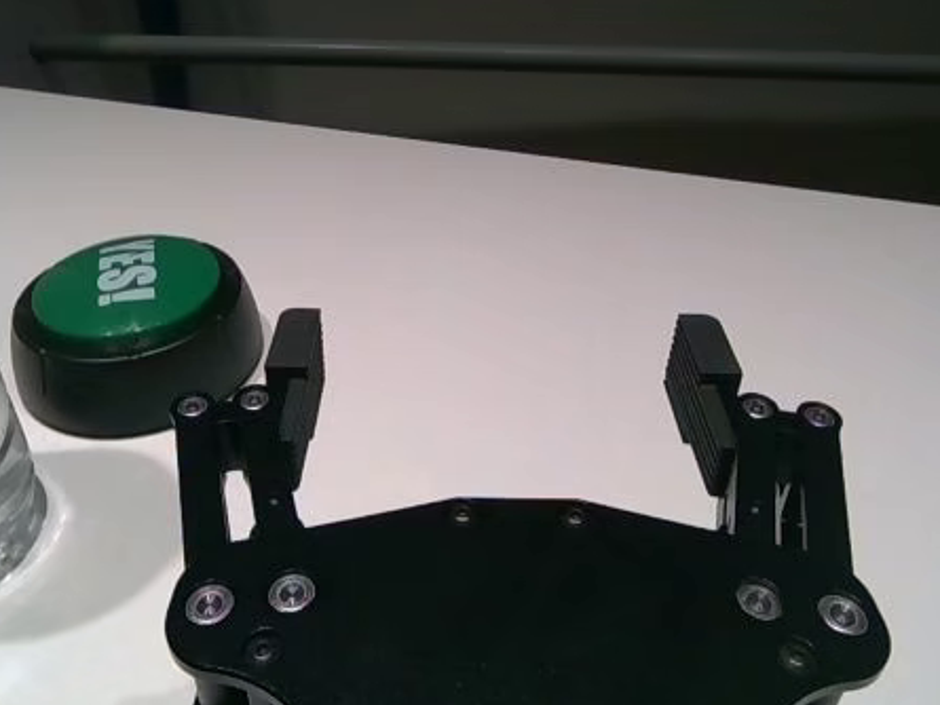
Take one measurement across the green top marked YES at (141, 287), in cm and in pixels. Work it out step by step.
Physical size ≈ 6.6 cm
Edges: (34, 291), (217, 285)
Apparent size = √((217 − 34)² + (291 − 285)²) = 183 px
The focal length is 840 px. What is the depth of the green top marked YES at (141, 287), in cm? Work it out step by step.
Distance from the camera = focal length × physical size / apparent size = 840 × 6.6 / 183 = 30.3 cm
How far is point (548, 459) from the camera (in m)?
0.284
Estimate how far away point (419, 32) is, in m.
0.902
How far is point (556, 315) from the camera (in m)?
0.351
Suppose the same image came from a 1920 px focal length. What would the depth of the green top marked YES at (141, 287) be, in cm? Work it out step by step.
Distance from the camera = focal length × physical size / apparent size = 1920 × 6.6 / 183 = 69.2 cm
